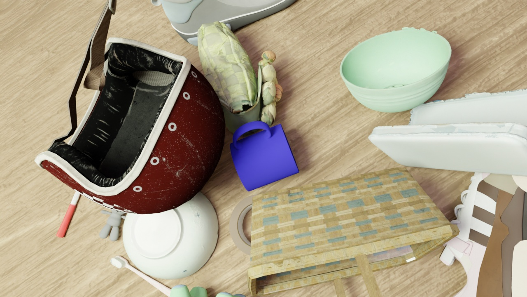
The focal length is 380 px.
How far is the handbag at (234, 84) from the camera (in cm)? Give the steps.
Opposite edges: (210, 23), (233, 132)
Actual size ≈ 17.8 cm
Apparent size = √((233 - 210)² + (132 - 23)²) = 111 px
Distance from the camera = focal length · actual size / apparent size = 380 · 17.8 / 111 = 60.9 cm
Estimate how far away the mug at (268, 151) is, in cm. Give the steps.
Opposite edges: (248, 122), (271, 183)
Actual size ≈ 9.8 cm
Apparent size = √((271 - 248)² + (183 - 122)²) = 65 px
Distance from the camera = focal length · actual size / apparent size = 380 · 9.8 / 65 = 57.3 cm
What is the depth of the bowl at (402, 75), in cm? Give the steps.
Opposite edges: (340, 68), (448, 68)
Actual size ≈ 16.0 cm
Apparent size = 448 - 340 = 108 px
Distance from the camera = focal length · actual size / apparent size = 380 · 16.0 / 108 = 56.3 cm
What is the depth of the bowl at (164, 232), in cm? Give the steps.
Opposite edges: (121, 235), (218, 235)
Actual size ≈ 15.0 cm
Apparent size = 218 - 121 = 97 px
Distance from the camera = focal length · actual size / apparent size = 380 · 15.0 / 97 = 58.8 cm
